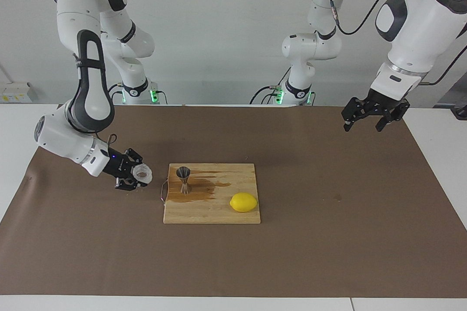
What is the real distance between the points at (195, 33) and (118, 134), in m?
0.861
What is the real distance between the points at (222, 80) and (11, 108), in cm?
125.2
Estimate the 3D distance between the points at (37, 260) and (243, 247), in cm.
64.8
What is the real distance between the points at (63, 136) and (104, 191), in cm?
34.5
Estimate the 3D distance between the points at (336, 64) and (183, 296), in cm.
174.1
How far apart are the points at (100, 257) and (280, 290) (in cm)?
56.3
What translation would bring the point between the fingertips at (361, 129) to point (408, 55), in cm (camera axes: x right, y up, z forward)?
-2.2, 12.6, -20.5
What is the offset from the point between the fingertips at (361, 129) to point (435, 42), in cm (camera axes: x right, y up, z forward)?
0.0, 13.6, -24.5
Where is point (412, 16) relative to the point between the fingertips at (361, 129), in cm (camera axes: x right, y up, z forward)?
-2.7, 19.4, -22.4
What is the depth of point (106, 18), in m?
0.948
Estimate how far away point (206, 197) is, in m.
0.948
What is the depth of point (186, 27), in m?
1.592
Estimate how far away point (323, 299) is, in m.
0.777
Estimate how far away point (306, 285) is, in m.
0.799
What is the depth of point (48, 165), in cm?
104.2
